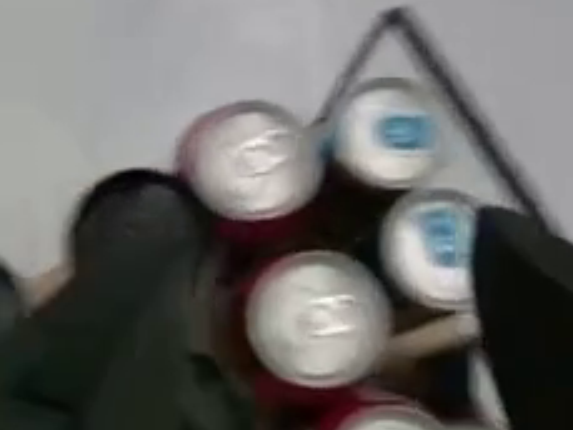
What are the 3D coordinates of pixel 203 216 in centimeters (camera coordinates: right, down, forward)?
(-3.2, 0.0, 31.8)

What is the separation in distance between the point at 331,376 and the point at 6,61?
31.5cm

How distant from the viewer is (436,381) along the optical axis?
0.39 metres

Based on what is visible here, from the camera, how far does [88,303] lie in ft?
0.26

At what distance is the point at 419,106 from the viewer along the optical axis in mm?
363

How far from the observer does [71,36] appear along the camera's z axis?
53.0 cm

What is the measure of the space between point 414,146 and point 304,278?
7.5 cm

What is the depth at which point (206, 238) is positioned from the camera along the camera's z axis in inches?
12.51

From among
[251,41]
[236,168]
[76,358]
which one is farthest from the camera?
[251,41]

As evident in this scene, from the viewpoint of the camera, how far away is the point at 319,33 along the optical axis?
0.56m

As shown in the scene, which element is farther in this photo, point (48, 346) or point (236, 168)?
point (236, 168)

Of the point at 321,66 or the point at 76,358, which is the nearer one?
the point at 76,358

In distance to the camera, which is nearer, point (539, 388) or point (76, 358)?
point (76, 358)

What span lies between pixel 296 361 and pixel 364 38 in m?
0.30

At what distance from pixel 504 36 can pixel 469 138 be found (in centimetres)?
8.9

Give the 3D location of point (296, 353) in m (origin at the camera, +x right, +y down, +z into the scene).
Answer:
(0.003, 0.054, 0.334)

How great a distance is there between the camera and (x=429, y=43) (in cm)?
57.8

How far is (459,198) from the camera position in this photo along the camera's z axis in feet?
1.16

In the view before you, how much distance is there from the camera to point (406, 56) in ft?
1.88

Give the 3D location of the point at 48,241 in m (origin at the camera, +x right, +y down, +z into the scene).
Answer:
(-0.143, 0.015, 0.493)

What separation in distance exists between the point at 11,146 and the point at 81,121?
4.6 centimetres

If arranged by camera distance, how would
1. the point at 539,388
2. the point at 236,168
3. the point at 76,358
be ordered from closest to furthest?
the point at 76,358
the point at 539,388
the point at 236,168

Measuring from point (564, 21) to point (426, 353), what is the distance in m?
0.33
